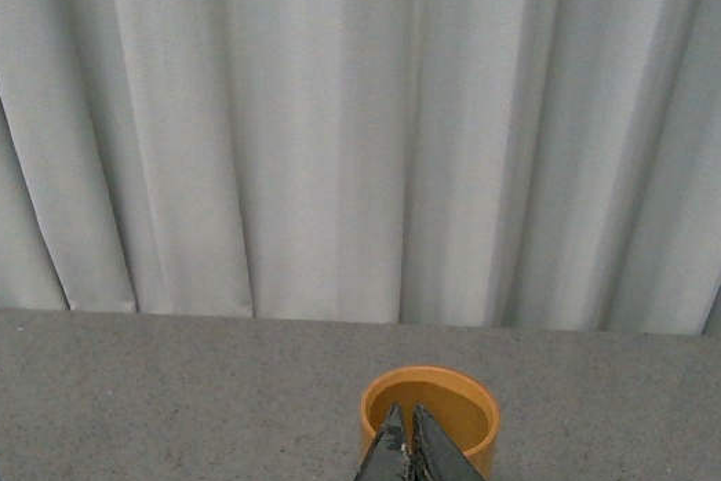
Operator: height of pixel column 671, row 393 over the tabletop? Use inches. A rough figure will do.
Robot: 0 inches.
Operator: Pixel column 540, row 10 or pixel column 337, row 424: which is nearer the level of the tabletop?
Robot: Pixel column 337, row 424.
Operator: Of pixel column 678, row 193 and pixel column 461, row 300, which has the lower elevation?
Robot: Pixel column 461, row 300.
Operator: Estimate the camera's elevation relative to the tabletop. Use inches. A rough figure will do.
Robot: 14 inches.
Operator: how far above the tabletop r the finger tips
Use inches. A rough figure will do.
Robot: 11 inches.
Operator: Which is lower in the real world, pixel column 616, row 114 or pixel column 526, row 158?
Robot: Pixel column 526, row 158.
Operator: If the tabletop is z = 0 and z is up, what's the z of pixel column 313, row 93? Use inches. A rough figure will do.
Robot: 10 inches.
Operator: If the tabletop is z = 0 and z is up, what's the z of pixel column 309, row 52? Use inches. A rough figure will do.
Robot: 11 inches.
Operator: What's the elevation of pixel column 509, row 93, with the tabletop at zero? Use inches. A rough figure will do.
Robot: 10 inches.
